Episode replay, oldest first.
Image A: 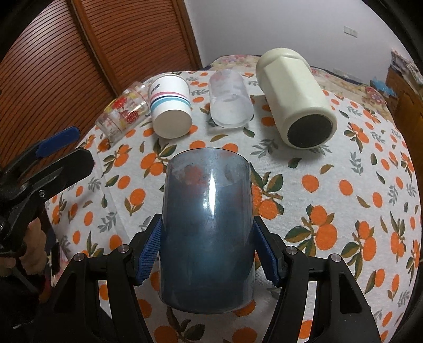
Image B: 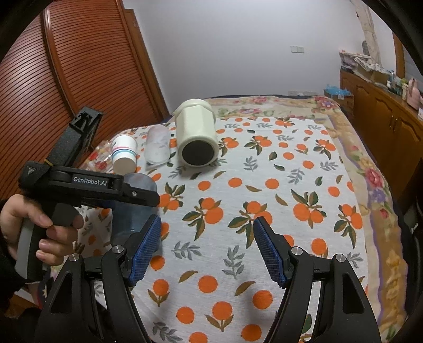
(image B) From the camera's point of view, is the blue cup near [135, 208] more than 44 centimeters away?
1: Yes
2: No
2

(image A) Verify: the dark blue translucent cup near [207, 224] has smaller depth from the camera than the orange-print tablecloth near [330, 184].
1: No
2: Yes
2

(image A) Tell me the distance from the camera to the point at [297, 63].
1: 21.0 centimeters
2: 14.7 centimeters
2

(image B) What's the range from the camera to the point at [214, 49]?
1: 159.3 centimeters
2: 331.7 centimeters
1

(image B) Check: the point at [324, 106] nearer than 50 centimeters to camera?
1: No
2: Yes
1

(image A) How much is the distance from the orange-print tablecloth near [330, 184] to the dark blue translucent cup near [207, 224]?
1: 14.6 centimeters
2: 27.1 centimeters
1

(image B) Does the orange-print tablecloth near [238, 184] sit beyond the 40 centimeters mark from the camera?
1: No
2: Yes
1

